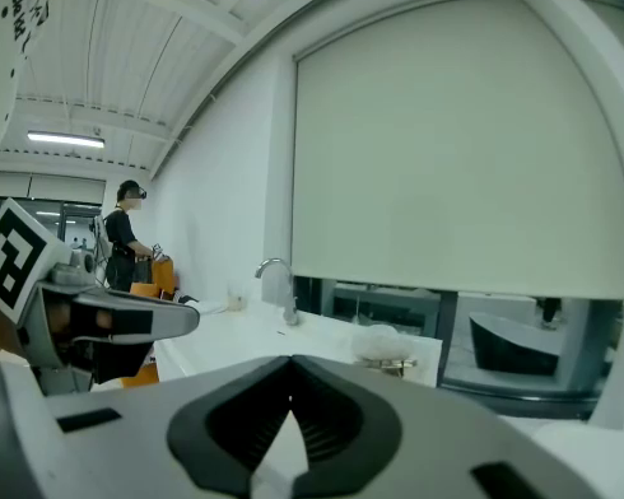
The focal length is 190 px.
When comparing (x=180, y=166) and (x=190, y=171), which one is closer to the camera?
(x=190, y=171)

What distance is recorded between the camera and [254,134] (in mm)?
1059

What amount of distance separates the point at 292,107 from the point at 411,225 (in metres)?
1.05

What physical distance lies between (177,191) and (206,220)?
3.670 ft

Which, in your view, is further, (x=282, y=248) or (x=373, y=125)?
(x=282, y=248)

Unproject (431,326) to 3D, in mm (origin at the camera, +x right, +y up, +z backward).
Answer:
(759, -476, -1069)

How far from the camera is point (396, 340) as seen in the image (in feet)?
1.41

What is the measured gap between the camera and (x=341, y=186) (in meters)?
0.89

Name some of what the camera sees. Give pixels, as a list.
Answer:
- person (125,236)

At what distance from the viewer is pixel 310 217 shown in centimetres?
99.1

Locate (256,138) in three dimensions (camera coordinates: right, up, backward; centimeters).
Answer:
(-32.3, 67.8, -103.8)

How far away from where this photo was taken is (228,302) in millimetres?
877

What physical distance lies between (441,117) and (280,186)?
826mm

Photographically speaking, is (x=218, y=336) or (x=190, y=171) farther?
(x=190, y=171)

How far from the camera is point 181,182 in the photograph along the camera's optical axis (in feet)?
6.22

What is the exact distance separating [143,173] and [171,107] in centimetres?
220.5

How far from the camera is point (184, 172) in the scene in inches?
73.36

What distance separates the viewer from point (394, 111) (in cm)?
73.6
